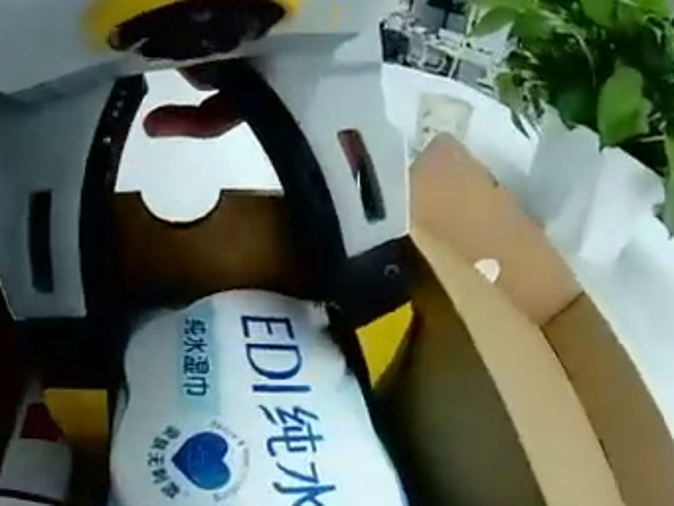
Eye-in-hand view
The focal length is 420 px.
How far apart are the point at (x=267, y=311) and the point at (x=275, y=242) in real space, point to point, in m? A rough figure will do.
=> 0.03 m
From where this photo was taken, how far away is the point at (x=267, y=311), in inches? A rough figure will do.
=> 5 in
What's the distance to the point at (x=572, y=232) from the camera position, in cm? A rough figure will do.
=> 40 cm
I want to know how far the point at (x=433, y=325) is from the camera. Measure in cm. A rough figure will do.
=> 12 cm
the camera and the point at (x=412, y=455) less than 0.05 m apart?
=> no
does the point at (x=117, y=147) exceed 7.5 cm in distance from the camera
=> yes
